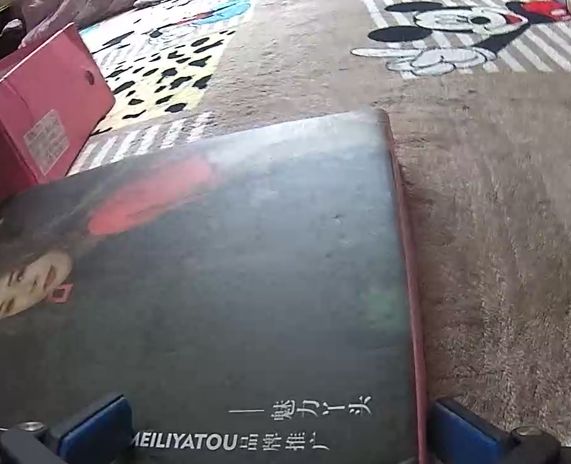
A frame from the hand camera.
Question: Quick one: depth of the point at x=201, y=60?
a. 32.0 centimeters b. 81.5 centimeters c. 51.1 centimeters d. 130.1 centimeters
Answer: c

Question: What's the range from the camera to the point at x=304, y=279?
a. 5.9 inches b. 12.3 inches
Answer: a

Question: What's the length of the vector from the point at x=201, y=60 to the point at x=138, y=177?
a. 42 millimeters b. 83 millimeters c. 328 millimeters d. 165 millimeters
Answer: c

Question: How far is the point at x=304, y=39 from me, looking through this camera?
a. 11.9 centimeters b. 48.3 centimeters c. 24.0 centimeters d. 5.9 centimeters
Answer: b

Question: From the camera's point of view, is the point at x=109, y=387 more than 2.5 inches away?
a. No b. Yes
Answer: b

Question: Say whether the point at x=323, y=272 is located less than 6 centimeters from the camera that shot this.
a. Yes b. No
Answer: b

